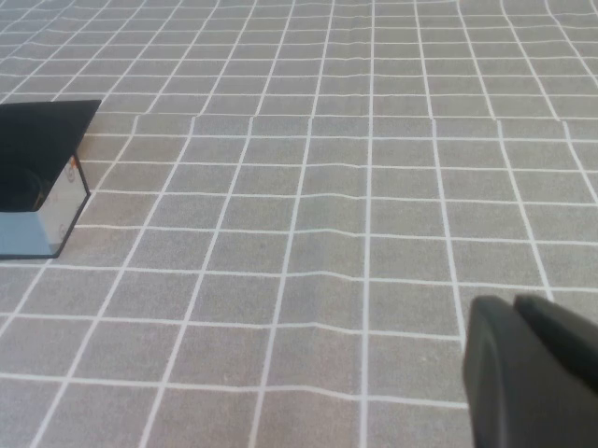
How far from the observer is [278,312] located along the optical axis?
0.31 m

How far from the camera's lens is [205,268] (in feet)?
1.10

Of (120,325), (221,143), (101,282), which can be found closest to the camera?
(120,325)

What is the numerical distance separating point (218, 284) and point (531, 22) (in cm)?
50.7

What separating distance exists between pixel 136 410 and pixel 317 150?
0.806ft

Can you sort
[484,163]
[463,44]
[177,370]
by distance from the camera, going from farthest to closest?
[463,44]
[484,163]
[177,370]

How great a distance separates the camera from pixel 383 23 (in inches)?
25.52

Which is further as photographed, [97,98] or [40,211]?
[97,98]

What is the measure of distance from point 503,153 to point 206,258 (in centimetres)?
23.6

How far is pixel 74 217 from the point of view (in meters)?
0.38

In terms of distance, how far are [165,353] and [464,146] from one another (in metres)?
0.28

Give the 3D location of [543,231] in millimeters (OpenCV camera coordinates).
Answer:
(156, 1, 350)

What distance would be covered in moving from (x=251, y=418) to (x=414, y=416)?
2.87 inches

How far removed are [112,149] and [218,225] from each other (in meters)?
0.14

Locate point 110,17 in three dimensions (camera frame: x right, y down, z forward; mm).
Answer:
(-225, -266, 708)

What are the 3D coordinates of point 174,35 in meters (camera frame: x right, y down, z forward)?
(-0.134, -0.225, 0.650)

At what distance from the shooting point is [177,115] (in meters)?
0.49

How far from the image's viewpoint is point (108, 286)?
32.8cm

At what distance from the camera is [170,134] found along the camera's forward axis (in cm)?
46.8

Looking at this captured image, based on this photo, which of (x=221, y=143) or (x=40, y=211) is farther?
(x=221, y=143)

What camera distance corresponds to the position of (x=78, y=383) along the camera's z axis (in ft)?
0.91

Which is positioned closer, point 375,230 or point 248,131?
point 375,230

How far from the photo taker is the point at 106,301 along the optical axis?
319 mm
